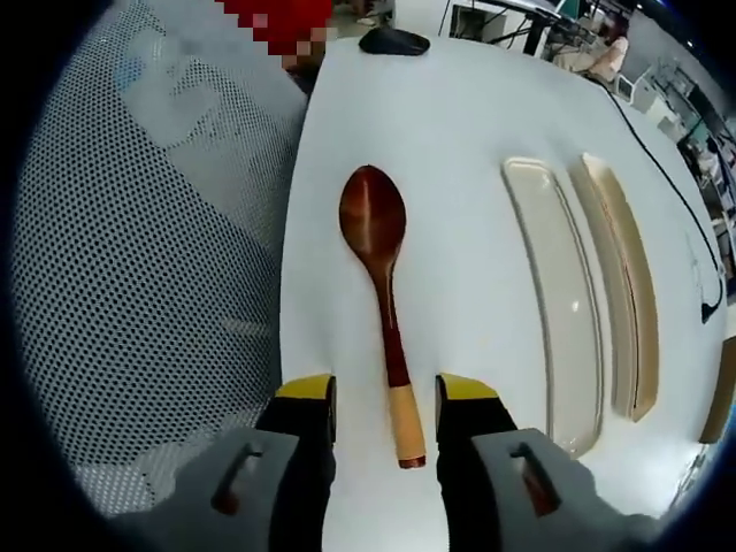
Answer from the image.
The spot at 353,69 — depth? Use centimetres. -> Around 22.5 cm
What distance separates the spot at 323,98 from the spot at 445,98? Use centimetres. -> Around 12.6 cm
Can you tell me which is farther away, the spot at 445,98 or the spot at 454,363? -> The spot at 445,98
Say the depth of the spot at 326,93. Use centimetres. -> Around 20.8 cm
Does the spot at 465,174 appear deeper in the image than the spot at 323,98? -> No
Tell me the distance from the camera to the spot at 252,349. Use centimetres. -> Around 13.9 cm
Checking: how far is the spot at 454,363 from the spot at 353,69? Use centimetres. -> Around 32.5 cm
